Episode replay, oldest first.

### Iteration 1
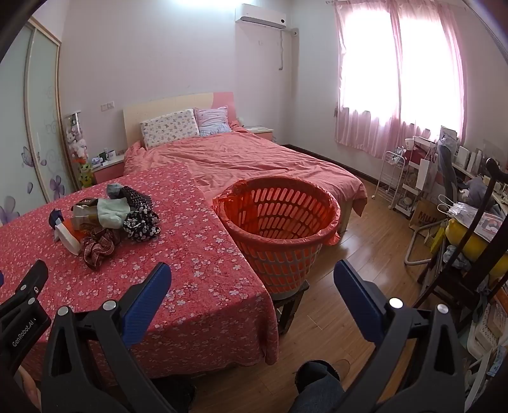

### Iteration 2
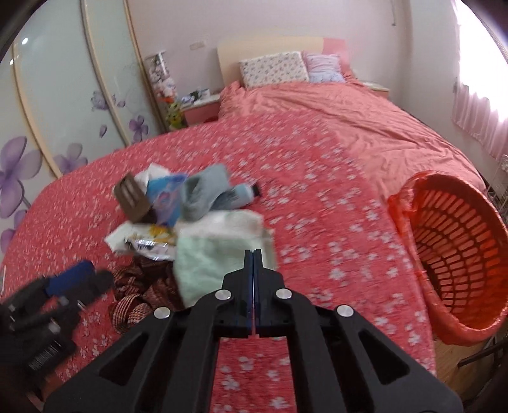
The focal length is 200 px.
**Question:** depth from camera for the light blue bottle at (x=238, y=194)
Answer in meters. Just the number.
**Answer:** 0.20

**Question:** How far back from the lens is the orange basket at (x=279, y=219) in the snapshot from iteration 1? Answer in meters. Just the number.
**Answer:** 0.59

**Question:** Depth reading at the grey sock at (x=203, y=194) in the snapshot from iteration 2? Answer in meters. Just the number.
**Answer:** 0.15

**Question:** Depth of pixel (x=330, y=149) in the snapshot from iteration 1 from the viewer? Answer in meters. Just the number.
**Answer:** 2.64

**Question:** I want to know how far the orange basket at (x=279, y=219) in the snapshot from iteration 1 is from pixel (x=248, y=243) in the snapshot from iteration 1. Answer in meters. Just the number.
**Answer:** 0.27

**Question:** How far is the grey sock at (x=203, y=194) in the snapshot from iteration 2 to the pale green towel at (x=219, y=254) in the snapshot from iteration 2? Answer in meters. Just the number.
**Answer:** 0.05

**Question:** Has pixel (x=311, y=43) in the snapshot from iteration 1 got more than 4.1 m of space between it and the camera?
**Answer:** No.

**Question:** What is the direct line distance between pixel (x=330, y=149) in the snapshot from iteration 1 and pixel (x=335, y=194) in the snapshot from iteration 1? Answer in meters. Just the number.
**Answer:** 1.90

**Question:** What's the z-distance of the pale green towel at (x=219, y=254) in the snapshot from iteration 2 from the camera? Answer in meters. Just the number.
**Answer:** 0.13

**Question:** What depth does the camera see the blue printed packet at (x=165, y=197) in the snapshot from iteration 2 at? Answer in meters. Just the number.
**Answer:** 0.19

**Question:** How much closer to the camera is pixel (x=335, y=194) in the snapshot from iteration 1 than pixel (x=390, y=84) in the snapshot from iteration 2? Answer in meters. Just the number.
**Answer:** 0.78

